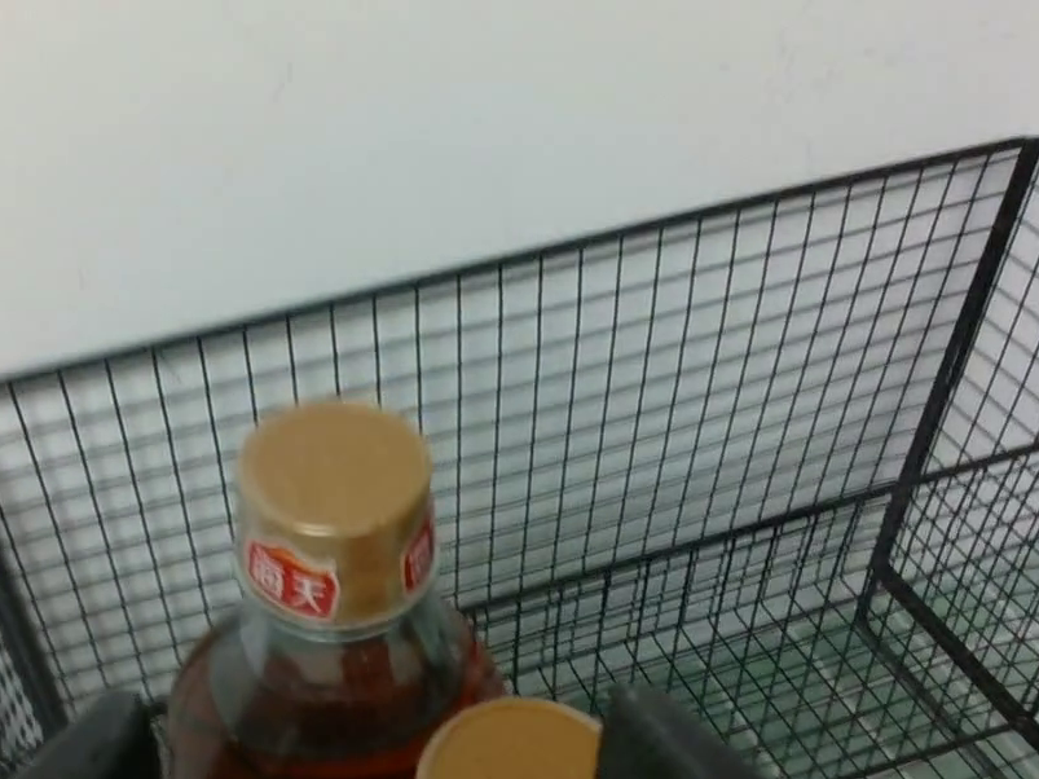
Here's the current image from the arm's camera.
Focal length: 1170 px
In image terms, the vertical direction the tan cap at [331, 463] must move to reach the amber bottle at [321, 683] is down.
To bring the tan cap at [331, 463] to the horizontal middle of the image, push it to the right.
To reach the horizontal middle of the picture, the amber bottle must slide right.
